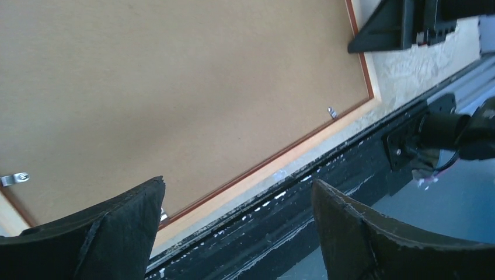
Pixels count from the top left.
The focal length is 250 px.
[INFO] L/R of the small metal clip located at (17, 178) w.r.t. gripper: left
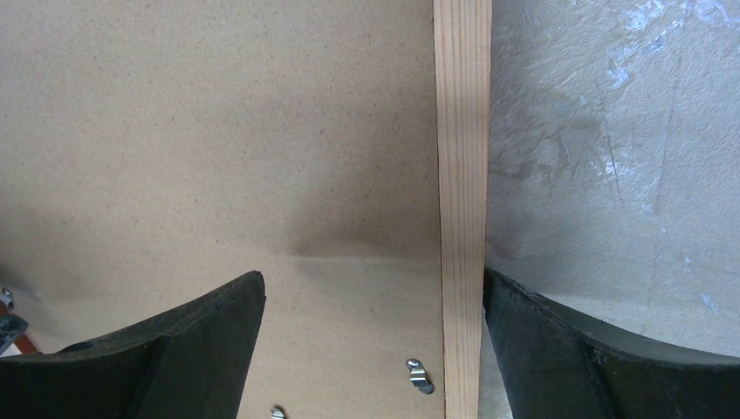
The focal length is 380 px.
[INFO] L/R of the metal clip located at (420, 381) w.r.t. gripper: right
